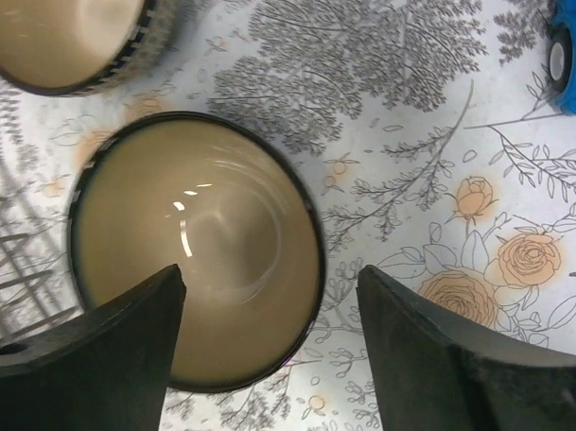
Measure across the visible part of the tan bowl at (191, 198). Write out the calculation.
Actual size ≈ 12.2 cm
Edges: (97, 151), (301, 341)
Apparent size = sqrt((301 - 97)^2 + (341 - 151)^2) = 279 px
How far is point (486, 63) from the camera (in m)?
0.190
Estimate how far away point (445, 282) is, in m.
0.209
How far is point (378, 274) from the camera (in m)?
0.130
